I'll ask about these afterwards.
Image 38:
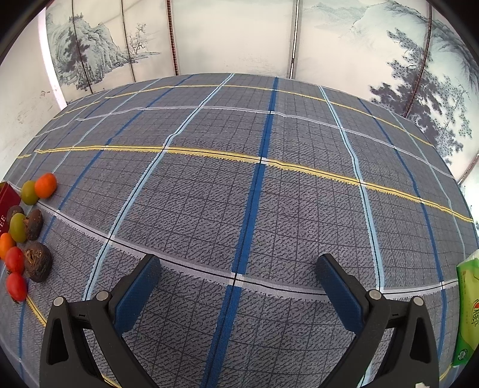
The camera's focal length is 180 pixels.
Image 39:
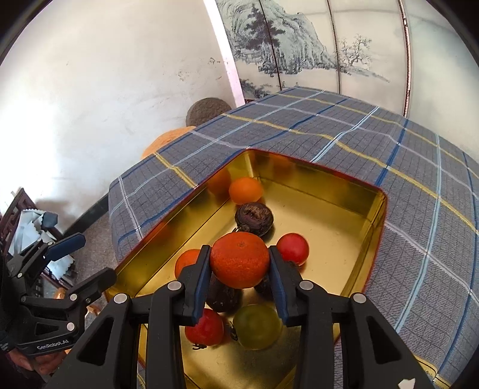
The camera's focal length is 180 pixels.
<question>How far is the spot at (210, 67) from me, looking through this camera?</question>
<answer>about 133.0 cm</answer>
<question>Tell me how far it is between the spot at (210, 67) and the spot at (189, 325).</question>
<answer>about 182.6 cm</answer>
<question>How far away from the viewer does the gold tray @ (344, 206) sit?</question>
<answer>about 18.2 cm</answer>
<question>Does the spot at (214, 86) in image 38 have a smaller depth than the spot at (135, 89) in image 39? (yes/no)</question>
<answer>yes</answer>
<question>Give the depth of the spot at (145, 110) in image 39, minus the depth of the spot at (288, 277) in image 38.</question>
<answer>112.2 cm</answer>
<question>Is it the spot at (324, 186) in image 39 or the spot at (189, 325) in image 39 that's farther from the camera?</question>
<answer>the spot at (324, 186) in image 39</answer>
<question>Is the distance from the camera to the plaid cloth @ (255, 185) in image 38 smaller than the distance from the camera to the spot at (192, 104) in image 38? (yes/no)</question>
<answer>yes</answer>
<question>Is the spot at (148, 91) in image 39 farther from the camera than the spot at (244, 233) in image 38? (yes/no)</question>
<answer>yes</answer>
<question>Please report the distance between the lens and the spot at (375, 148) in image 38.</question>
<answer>about 19.3 cm</answer>
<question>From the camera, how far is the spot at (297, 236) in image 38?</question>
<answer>about 12.3 cm</answer>
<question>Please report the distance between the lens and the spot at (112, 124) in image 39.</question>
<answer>about 111.2 cm</answer>
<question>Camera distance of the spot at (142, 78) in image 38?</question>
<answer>about 79.1 cm</answer>
